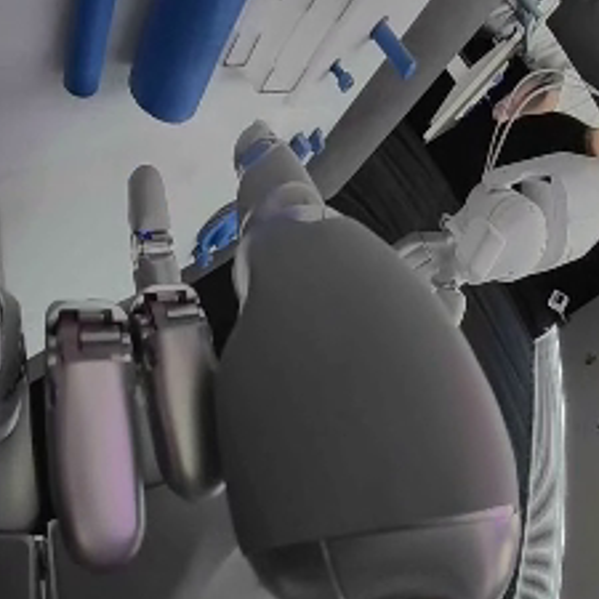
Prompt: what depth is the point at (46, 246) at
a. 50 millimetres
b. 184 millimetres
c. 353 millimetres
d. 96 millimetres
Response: b. 184 millimetres

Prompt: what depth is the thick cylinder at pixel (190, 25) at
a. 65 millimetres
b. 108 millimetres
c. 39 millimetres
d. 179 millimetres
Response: b. 108 millimetres

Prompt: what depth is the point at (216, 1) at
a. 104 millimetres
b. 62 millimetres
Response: a. 104 millimetres

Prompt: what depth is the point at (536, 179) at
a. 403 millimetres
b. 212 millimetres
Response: a. 403 millimetres

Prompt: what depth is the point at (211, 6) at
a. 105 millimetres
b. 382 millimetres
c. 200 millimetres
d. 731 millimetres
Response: a. 105 millimetres

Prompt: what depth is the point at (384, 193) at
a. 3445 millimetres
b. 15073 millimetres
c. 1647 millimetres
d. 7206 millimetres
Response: c. 1647 millimetres

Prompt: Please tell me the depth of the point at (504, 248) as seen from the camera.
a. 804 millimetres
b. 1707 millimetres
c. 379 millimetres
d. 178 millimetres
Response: c. 379 millimetres

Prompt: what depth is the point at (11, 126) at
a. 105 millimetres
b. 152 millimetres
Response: a. 105 millimetres

